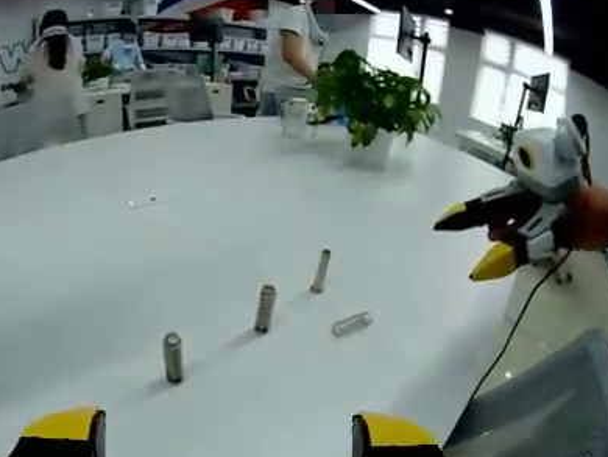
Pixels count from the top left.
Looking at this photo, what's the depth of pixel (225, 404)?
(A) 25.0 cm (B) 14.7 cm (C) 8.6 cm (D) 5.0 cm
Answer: A
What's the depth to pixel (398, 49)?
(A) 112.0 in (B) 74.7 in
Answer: B
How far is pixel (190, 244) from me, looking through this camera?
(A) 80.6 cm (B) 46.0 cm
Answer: B
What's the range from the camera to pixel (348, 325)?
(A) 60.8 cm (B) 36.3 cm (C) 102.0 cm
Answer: B
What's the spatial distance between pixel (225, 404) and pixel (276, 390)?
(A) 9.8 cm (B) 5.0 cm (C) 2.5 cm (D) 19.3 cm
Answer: B
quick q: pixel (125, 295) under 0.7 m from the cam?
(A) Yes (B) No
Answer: A
